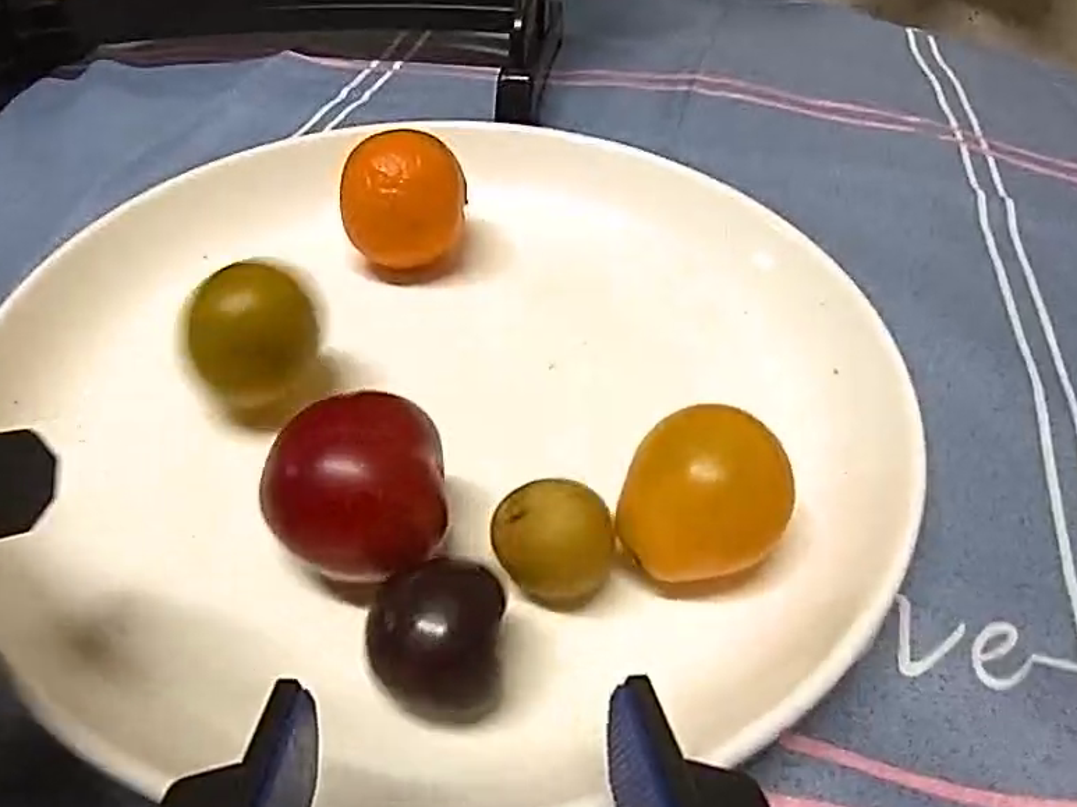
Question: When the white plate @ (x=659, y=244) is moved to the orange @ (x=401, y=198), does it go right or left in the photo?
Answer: Left

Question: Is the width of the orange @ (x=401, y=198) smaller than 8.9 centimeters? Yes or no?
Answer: Yes

